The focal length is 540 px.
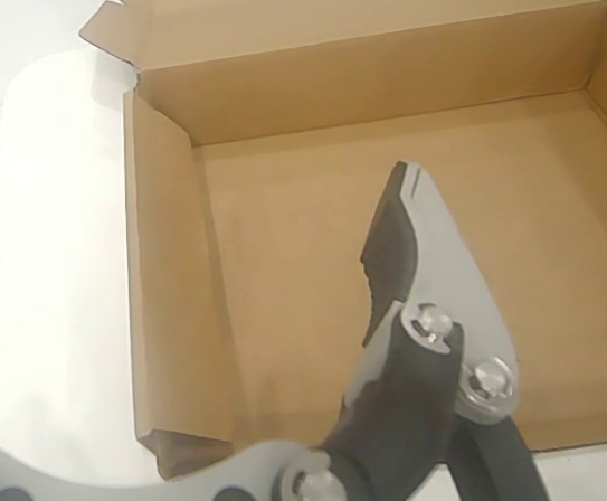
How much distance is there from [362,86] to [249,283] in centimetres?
16.1

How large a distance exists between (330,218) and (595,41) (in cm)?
21.4

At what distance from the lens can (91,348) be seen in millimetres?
319

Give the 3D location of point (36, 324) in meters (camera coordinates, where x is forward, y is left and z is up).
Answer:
(0.322, 0.164, -0.051)

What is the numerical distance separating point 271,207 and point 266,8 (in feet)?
0.689

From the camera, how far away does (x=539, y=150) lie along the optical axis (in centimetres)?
39.9

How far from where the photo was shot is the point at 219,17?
1.539ft

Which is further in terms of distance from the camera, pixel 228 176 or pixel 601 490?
pixel 228 176

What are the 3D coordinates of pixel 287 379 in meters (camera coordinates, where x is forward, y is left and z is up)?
(0.318, 0.010, -0.069)

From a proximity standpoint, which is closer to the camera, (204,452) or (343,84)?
(204,452)

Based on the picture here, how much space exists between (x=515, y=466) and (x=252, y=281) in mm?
259

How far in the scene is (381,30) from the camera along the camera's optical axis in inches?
14.48

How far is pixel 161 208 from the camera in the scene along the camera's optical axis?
0.305 meters

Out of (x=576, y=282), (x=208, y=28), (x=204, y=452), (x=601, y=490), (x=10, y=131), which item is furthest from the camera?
(x=208, y=28)

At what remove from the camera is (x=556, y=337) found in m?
0.341

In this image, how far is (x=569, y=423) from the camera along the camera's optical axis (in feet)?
1.051

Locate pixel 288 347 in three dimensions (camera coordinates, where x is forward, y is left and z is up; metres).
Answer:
(0.326, 0.009, -0.054)

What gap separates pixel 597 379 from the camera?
33.2 cm

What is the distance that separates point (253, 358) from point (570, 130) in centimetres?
26.2

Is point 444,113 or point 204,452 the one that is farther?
point 444,113

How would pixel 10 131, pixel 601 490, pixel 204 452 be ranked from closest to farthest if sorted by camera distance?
pixel 204 452 < pixel 601 490 < pixel 10 131

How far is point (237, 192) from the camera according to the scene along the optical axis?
0.374 meters

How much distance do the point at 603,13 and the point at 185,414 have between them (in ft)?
1.185
